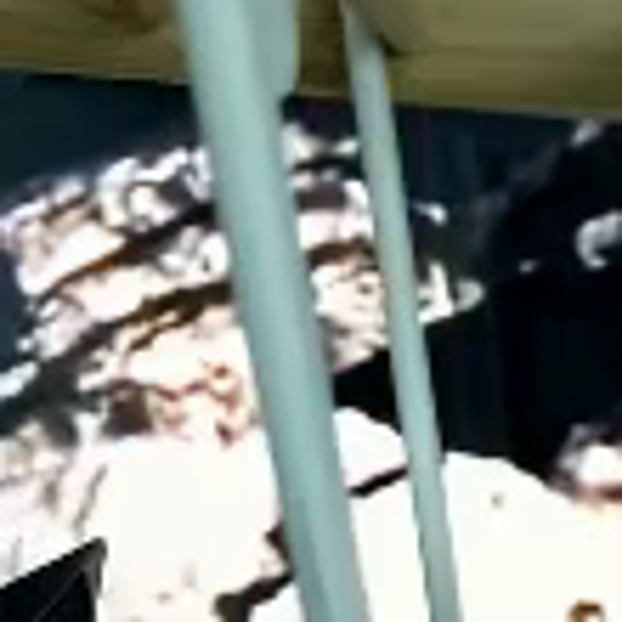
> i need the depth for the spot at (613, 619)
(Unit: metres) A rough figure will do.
0.19
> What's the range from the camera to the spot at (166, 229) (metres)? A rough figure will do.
0.20
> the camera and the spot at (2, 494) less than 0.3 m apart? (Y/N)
Y
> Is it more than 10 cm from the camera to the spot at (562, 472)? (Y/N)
Y
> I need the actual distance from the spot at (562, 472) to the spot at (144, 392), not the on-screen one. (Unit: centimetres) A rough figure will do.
6
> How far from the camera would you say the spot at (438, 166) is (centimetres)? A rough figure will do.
19
